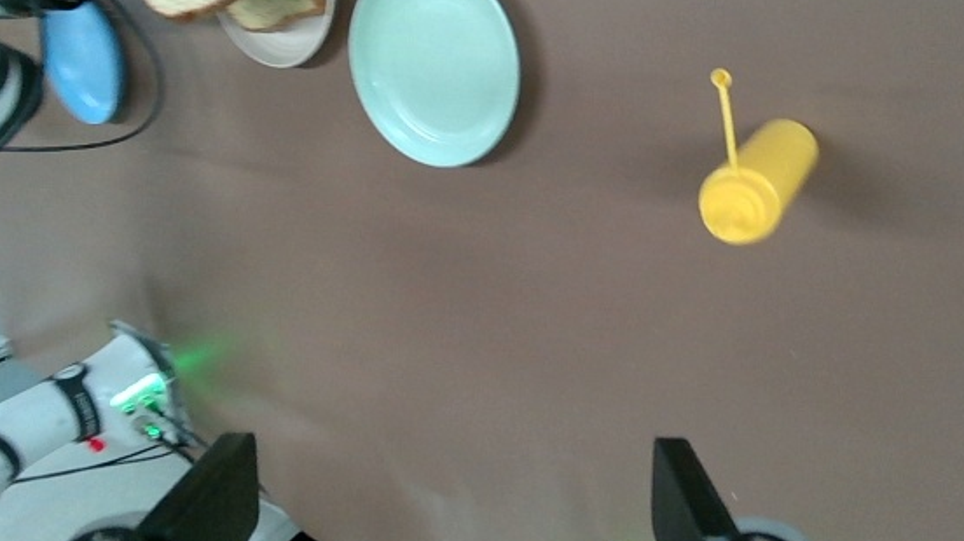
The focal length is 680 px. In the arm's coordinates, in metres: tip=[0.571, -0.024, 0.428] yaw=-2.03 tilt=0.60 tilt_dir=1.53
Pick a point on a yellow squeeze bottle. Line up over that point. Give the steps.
Yellow squeeze bottle: pixel (748, 194)
Spot straight below the gripper: (771, 134)
Gap right in the image: about 0.007 m (measured in the arm's xy plane; from this camera angle, the point appears left of the landing spot)
Gap up in the image: about -0.016 m
Image right, in the arm's axes = (cos(yaw), sin(yaw)) = (cos(-2.03), sin(-2.03)) = (-0.443, -0.896)
Image up, in the arm's axes = (-sin(yaw), cos(yaw)) = (0.896, -0.443)
Move = gap right * image right + gap up * image up = 0.007 * (-0.443, -0.896) + (-0.016) * (0.896, -0.443) = (-0.017, 0.001) m
Goal = tip + move = (0.571, -0.024) + (-0.017, 0.001) = (0.554, -0.023) m
Length of the move = sqrt((-0.017)^2 + 0.001^2) = 0.017 m
Lined up before the move (within 0.02 m)? 0.017 < 0.02, so yes
